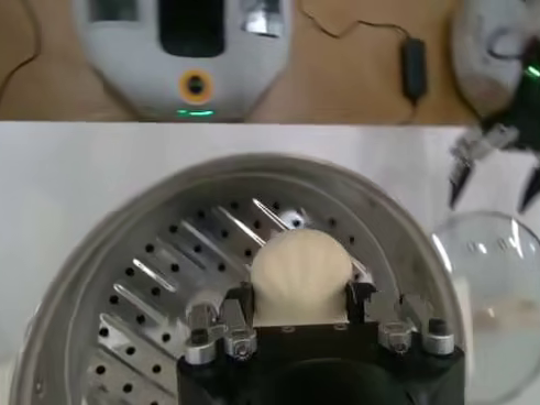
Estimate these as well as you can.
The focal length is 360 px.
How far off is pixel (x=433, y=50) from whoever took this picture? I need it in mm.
From the viewpoint of this photo, pixel (x=433, y=50) is 1481 mm away.
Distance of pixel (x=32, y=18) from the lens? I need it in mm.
From the look of it, pixel (x=32, y=18) is 1097 mm from the camera.
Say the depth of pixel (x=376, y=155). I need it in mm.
Pixel (x=376, y=155) appears at a camera distance of 501 mm.
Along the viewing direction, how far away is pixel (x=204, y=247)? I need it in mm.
The distance from the camera to pixel (x=204, y=247) is 290 mm.
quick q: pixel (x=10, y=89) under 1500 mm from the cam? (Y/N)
Y
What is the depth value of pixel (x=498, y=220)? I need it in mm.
Pixel (x=498, y=220) has a depth from the camera of 531 mm.
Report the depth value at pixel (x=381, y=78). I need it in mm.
Along the camera's viewing axis, pixel (x=381, y=78) is 1413 mm out.
